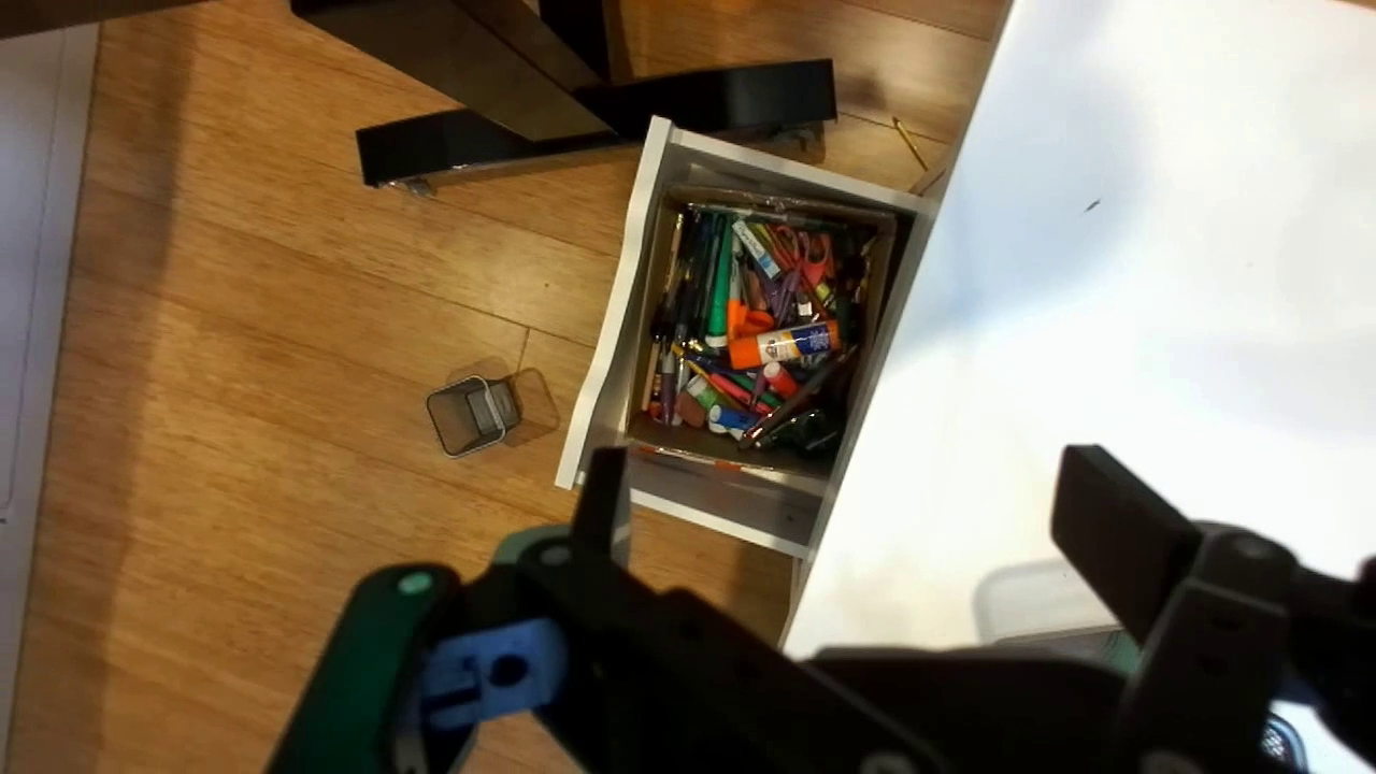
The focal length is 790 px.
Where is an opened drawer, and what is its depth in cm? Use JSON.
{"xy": [614, 301], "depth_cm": 69.4}
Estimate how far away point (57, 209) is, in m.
1.235
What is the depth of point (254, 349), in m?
1.250
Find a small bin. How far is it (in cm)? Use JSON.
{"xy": [467, 416], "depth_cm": 116.0}
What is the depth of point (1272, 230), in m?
0.346
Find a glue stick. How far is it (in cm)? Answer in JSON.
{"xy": [785, 344], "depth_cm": 73.1}
